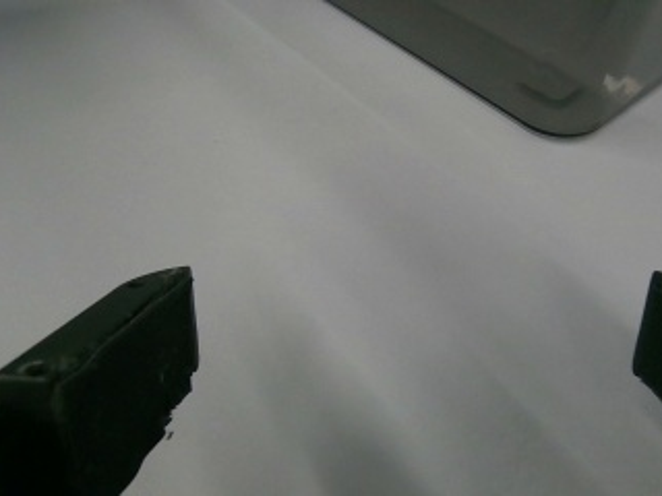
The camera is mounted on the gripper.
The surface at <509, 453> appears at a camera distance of 11 cm.
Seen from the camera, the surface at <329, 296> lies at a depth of 15 cm.
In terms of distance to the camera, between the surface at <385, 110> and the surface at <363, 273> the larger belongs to the surface at <385, 110>.
